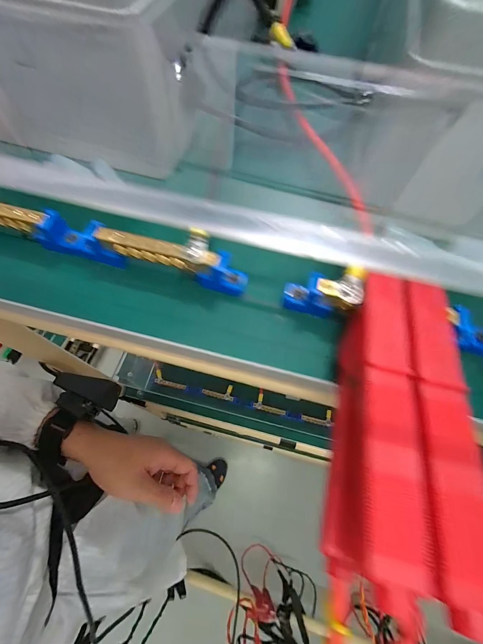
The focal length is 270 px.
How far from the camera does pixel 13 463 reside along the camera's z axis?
0.874 ft

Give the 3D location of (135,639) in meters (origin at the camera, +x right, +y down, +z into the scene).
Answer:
(-0.185, 0.553, 0.478)

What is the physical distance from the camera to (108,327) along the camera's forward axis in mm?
146

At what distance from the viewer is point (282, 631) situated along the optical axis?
728 millimetres

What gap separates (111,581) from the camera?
1.145ft

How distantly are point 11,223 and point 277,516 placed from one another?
4.246 ft

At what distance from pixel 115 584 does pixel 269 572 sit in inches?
30.97

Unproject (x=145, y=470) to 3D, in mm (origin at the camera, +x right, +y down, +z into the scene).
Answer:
(-106, 165, 303)

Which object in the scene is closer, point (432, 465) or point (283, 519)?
point (432, 465)

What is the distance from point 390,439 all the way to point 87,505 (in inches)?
15.37

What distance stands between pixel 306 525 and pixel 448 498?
4.077 feet

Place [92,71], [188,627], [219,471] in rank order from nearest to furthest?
[92,71], [188,627], [219,471]

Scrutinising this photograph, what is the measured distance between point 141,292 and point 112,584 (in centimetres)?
41.7

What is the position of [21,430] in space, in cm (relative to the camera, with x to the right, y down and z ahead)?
(-22.6, 11.1, 28.2)

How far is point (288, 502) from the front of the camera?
3.690 ft

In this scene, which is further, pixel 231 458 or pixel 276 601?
pixel 231 458

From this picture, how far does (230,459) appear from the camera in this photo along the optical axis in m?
1.250

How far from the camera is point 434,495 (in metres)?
0.084

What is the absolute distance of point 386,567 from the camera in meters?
0.072

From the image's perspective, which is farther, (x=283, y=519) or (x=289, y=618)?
(x=283, y=519)

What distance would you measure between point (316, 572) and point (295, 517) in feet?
0.563

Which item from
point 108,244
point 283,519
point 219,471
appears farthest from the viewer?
point 219,471

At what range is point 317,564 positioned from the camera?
3.271 ft
